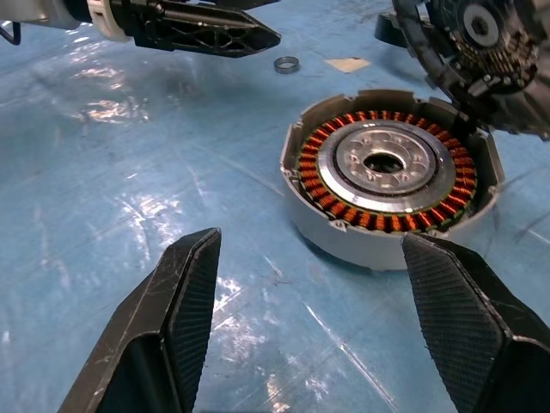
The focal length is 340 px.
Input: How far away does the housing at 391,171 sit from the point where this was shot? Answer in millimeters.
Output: About 160 millimeters
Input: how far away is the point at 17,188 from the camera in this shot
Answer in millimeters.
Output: About 215 millimeters
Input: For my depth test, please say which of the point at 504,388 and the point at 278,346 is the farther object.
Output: The point at 278,346
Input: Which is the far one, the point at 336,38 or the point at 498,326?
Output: The point at 336,38
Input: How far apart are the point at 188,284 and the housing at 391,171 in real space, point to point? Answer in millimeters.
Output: About 120 millimeters
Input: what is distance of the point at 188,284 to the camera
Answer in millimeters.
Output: About 71 millimeters
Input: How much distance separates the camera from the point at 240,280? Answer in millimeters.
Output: About 157 millimeters
